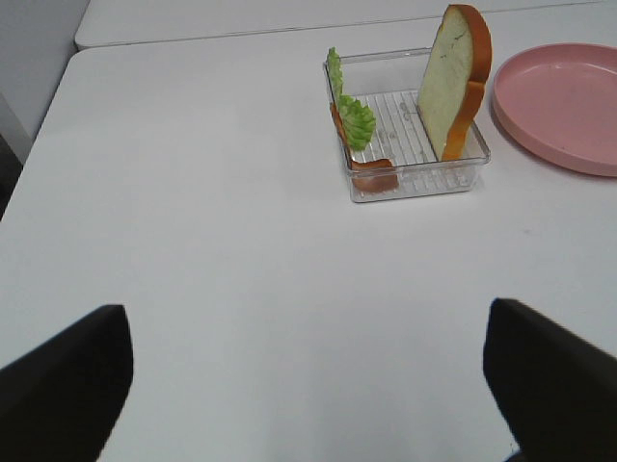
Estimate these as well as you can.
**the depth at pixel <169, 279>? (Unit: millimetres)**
420 mm

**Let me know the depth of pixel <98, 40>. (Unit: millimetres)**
687 mm

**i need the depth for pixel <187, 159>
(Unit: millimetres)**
520 mm

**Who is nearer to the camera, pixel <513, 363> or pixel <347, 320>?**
pixel <513, 363>

